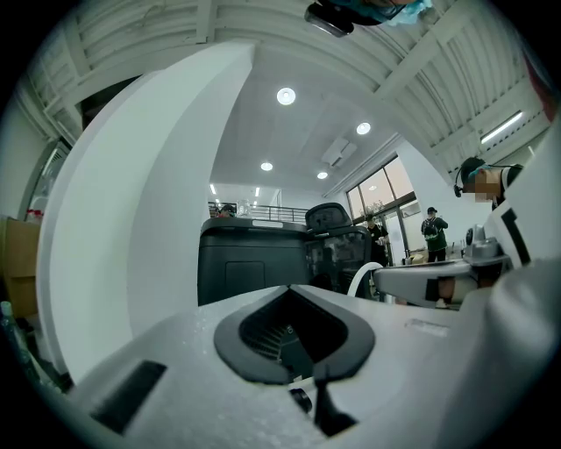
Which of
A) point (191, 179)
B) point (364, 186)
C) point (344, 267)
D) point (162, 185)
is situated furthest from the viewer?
point (364, 186)

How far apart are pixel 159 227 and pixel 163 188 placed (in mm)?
54

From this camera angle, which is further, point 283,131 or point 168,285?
point 283,131

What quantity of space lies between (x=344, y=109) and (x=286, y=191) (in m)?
4.493

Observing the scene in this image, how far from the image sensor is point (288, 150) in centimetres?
493.3

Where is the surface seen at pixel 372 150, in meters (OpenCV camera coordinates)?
(3.708, -3.020, 4.472)

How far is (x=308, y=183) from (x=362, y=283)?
6646mm

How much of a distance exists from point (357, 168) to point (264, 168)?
13.445ft

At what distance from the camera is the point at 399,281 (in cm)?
9.9

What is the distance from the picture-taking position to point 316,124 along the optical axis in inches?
152.03

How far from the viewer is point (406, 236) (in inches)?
150.55

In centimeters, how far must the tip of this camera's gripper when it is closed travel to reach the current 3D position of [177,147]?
25.1

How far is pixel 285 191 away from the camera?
6812mm

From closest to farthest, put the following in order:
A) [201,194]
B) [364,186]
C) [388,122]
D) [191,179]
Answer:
[191,179] < [201,194] < [388,122] < [364,186]

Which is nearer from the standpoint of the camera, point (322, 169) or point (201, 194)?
point (201, 194)

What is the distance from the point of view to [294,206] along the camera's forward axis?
21.743ft

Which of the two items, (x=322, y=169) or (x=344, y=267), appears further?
(x=322, y=169)

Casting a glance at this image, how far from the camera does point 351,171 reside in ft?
17.984

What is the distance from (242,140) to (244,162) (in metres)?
1.051

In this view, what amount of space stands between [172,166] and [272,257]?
0.479 m

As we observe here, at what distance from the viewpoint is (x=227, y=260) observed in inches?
19.03

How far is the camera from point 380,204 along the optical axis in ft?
15.967

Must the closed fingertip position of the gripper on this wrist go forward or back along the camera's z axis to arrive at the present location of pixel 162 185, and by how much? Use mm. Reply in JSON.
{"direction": "forward", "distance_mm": 31}

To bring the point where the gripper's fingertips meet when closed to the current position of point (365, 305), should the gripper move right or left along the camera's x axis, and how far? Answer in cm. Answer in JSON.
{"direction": "right", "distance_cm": 4.3}

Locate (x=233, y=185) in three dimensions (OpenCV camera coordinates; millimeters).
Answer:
(-2449, -1872, 6197)

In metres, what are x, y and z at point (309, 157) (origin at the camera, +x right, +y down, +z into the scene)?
(1.132, -2.809, 5.255)

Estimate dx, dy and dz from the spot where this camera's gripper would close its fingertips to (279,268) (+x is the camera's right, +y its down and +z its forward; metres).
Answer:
(-0.025, 0.144, 0.446)
